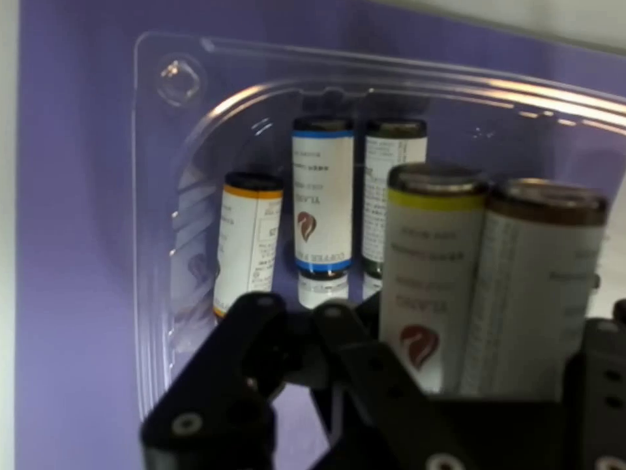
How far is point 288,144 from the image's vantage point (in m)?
0.202

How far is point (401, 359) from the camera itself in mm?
98

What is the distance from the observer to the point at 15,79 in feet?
0.639

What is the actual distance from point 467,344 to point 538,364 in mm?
18

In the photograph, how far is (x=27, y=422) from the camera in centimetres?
24.3

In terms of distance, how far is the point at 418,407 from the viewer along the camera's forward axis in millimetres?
83

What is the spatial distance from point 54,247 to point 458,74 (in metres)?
0.189

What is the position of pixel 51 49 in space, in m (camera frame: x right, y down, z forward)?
(-0.102, -0.073, 0.191)

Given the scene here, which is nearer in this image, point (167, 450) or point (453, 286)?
point (167, 450)

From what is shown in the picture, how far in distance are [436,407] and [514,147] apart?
0.152 metres

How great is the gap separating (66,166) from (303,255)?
0.107 m

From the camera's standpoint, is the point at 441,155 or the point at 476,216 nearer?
the point at 476,216

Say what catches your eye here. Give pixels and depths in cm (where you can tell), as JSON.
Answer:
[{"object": "dark-ended bottle", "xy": [394, 185]}, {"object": "blue-banded bottle", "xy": [323, 196], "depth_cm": 18.2}, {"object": "brown-banded bottle", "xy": [536, 281], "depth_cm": 10.0}, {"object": "orange-banded bottle", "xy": [249, 241], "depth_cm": 18.9}, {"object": "clear box", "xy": [153, 196]}, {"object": "yellow-banded bottle", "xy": [429, 261], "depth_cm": 11.0}]

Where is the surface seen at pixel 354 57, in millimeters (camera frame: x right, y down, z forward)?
(17, -72, 192)

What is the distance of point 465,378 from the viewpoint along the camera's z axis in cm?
11.4

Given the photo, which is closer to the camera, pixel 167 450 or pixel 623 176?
pixel 167 450

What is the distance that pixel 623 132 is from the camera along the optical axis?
20.2 centimetres

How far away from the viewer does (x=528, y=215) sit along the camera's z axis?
9.9 centimetres
